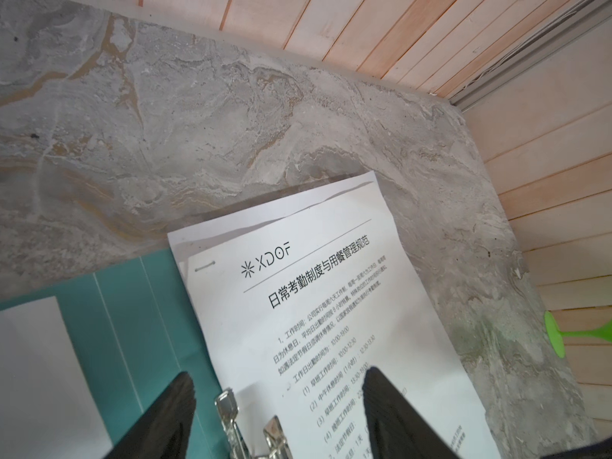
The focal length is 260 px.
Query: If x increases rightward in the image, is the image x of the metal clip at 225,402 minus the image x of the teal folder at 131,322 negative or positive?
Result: Positive
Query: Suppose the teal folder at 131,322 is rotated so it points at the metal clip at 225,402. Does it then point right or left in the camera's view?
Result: Right
